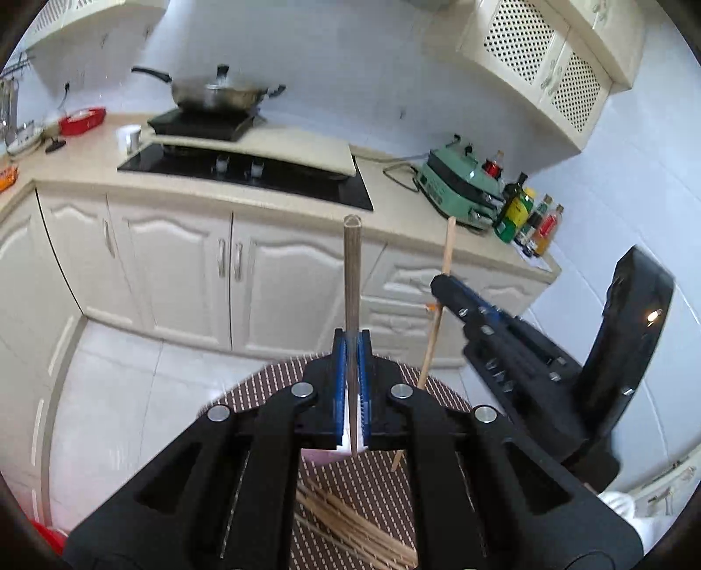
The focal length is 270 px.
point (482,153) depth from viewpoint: 110.8 cm
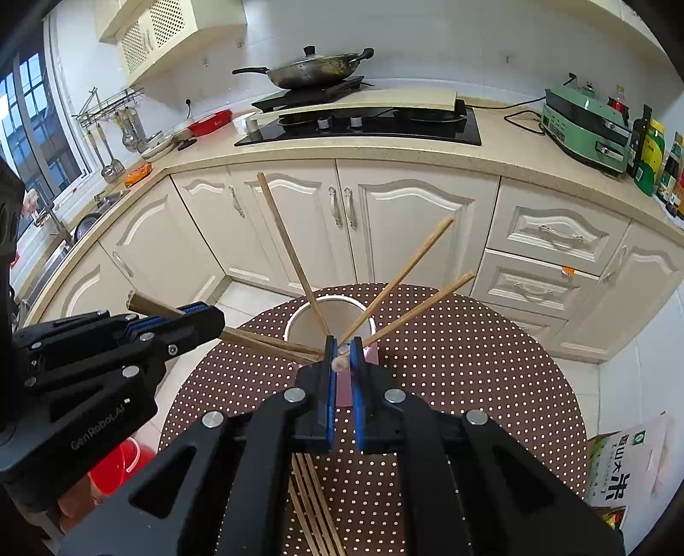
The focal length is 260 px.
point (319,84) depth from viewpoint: 66.2 cm
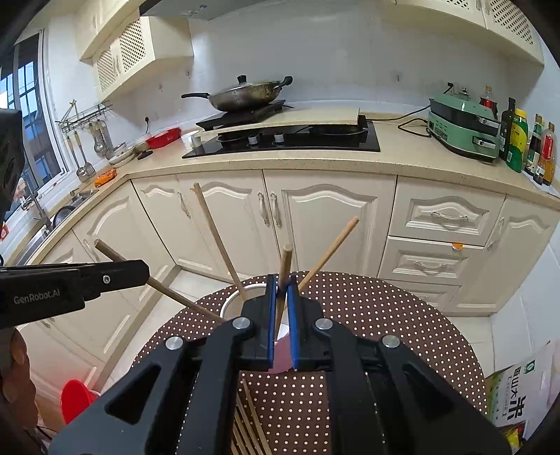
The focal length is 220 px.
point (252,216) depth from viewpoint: 80.0 cm
